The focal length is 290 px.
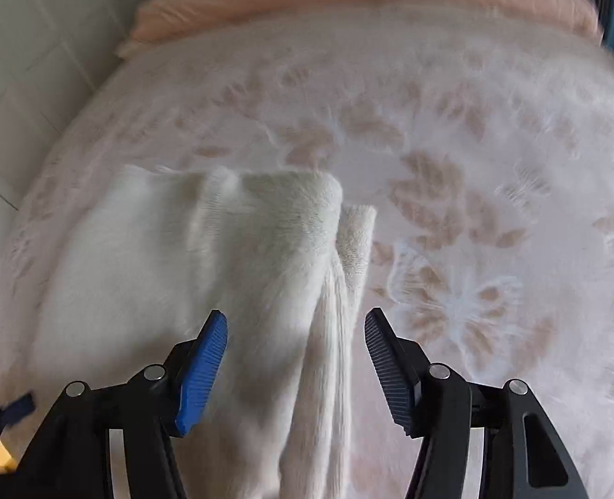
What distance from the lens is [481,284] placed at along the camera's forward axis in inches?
6.57

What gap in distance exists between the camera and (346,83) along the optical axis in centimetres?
28.9

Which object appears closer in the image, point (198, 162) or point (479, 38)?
point (198, 162)

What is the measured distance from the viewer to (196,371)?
7.6 centimetres

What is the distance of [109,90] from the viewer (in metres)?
0.480

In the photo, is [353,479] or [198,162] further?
[198,162]

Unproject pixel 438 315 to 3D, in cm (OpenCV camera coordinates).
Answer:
(8.2, 4.1, 16.3)

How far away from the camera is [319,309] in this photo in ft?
0.419

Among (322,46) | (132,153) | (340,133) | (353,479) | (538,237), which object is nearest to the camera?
(353,479)

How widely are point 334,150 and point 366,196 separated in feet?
0.189

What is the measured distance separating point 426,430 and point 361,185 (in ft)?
0.606

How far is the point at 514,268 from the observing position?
166 millimetres

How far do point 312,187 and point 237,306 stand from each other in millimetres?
68

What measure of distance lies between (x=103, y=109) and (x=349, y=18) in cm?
52.8

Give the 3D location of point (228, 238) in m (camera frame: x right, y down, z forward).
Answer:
(-0.041, -0.005, 0.144)

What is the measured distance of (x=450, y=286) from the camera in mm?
170

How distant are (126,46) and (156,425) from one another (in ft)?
3.409

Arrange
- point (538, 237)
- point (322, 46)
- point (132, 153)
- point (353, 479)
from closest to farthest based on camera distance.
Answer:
1. point (353, 479)
2. point (538, 237)
3. point (132, 153)
4. point (322, 46)

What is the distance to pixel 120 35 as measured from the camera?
0.996 metres

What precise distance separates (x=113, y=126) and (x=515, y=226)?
54.7 centimetres

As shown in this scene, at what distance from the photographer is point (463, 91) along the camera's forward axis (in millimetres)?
264

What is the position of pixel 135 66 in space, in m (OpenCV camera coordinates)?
(-0.432, -0.467, 0.525)

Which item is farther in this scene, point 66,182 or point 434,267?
point 66,182
